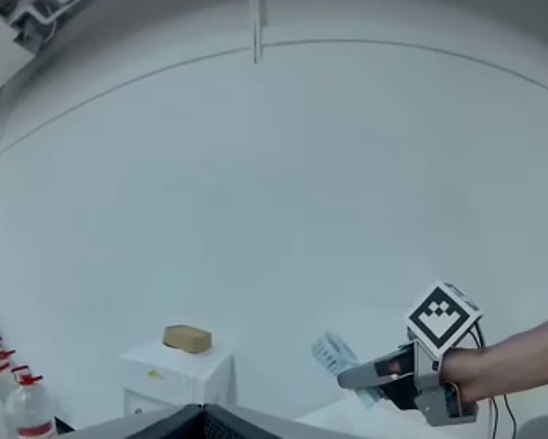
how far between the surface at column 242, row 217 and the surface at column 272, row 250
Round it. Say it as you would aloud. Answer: six inches
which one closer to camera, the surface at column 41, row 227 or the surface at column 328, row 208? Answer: the surface at column 328, row 208
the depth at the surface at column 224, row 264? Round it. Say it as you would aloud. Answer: thirty-four inches
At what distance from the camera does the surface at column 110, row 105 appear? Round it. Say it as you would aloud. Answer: forty-five inches
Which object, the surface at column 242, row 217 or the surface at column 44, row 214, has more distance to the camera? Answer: the surface at column 44, row 214
